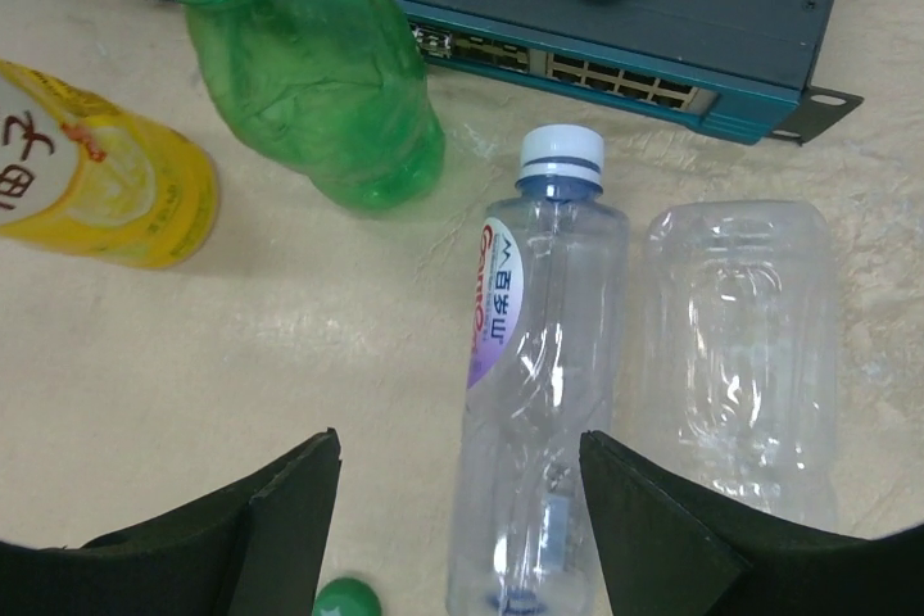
- Which side would I find the yellow bottle on relative to my fingers, left or right? Answer in a sentence.
- The answer is left.
- what's the forward distance to the yellow bottle from the fingertips along the tool axis
Round it. Tell me briefly.
- Approx. 7 cm.
